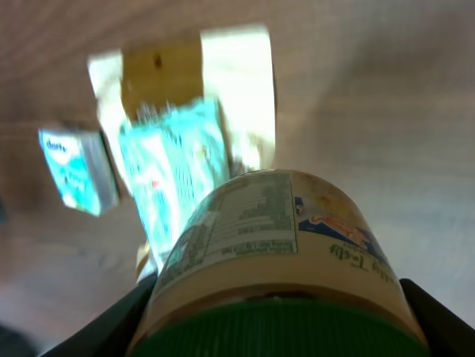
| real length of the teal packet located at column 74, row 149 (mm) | 77 |
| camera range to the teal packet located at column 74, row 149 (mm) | 265 |
